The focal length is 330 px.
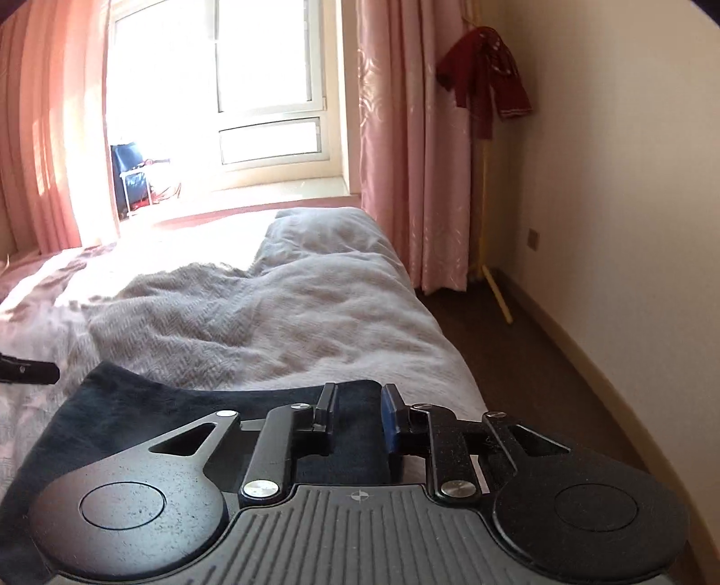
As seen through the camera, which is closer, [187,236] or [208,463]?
[208,463]

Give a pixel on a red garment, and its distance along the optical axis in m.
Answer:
(486, 77), 1.026 m

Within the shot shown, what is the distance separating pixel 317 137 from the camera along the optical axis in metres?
1.894

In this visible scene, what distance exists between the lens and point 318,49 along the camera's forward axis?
1.609 m

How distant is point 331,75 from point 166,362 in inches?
78.27

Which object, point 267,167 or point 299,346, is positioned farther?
point 267,167

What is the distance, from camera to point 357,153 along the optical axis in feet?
4.333

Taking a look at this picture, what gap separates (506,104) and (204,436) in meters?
1.441

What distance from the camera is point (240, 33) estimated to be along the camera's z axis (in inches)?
57.76

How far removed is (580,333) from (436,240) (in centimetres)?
71.7

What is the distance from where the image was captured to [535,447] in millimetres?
70

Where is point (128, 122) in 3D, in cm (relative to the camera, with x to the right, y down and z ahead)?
(-145.4, -115.8, 149.3)

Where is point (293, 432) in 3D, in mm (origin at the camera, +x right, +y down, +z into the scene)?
(-17, 33, 80)

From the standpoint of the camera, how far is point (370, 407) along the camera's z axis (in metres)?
0.197

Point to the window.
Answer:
(266, 90)

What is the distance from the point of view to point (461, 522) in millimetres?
47

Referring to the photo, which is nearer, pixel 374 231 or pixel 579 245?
pixel 374 231

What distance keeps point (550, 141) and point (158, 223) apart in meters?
1.728

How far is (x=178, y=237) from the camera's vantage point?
75.1 centimetres
